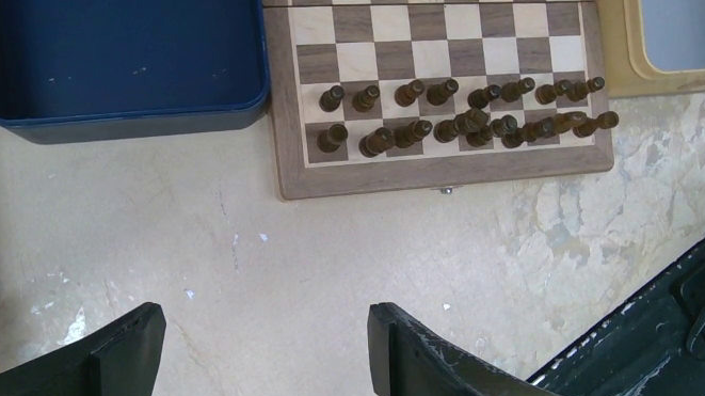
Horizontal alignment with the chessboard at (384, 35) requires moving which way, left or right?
Confirmed: right.
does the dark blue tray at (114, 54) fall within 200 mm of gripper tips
No
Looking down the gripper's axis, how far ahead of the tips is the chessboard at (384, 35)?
270 mm ahead.
